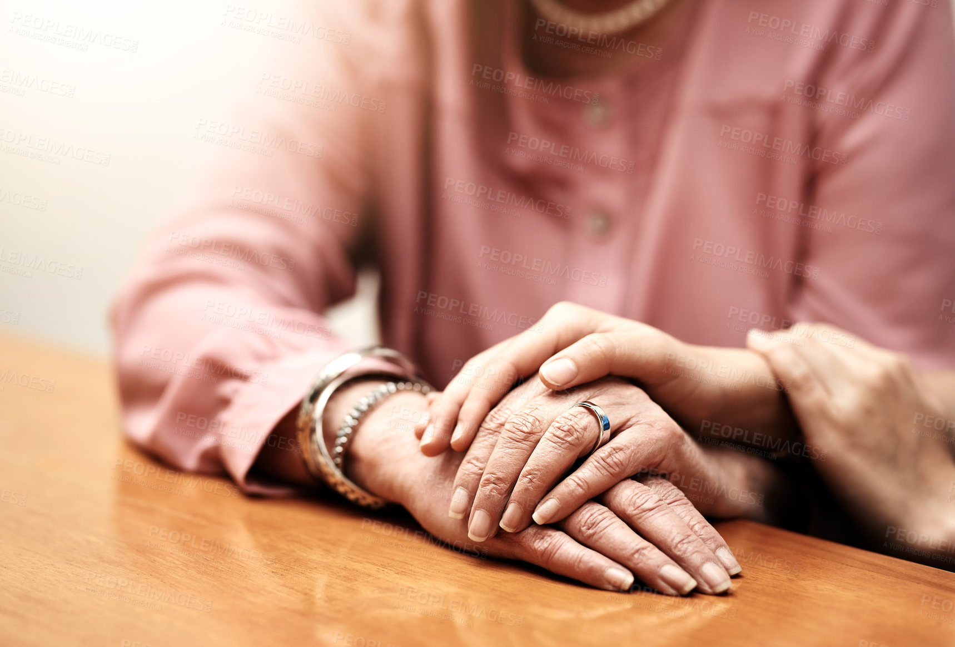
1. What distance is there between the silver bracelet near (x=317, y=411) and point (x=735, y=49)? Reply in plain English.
The 3D distance between the silver bracelet near (x=317, y=411) and point (x=735, y=49) comes to 29.5 centimetres.
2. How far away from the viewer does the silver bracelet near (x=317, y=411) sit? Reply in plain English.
In camera coordinates, the silver bracelet near (x=317, y=411) has a depth of 40.1 centimetres.
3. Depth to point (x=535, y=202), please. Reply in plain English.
Point (x=535, y=202) sits 54.3 centimetres from the camera.
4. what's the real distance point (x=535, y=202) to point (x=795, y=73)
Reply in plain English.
Between point (x=535, y=202) and point (x=795, y=73), the distance is 15.6 centimetres.
